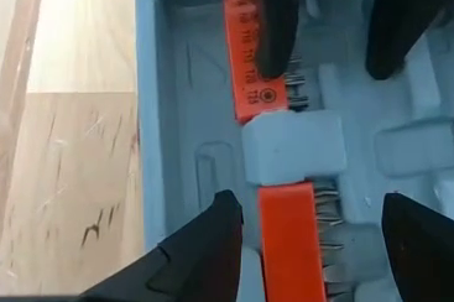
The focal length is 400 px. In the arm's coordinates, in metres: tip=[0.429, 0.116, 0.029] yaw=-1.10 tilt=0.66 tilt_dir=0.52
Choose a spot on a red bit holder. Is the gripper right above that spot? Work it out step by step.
Red bit holder: pixel (245, 57)
Spot straight below the gripper: (316, 217)
Offset right in the image ≈ -0.022 m
Offset up in the image ≈ 0.053 m
Image right, in the arm's axes = (cos(yaw), sin(yaw)) = (cos(-1.10), sin(-1.10)) = (0.454, -0.891)
Image up, in the arm's axes = (-sin(yaw), cos(yaw)) = (0.891, 0.454)
Move = offset right × image right + offset up × image up = -0.022 × (0.454, -0.891) + 0.053 × (0.891, 0.454) = (0.037, 0.044) m
Target = tip + move = (0.429, 0.116) + (0.037, 0.044) = (0.466, 0.160) m
Distance to move = √(0.037² + 0.044²) = 0.057 m
Lined up (within 0.02 m)? 0.057 ≥ 0.02, so no
